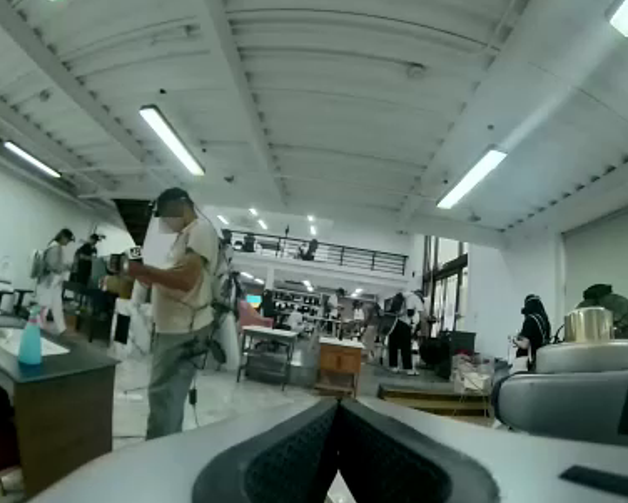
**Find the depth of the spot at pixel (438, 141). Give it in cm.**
211.7 cm

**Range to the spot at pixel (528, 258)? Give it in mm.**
2925 mm

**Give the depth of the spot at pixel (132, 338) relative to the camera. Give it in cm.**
295.7 cm

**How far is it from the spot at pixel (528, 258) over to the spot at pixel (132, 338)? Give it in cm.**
570.9 cm

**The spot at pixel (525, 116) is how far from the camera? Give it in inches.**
58.9 in

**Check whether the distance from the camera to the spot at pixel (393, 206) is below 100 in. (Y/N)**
N

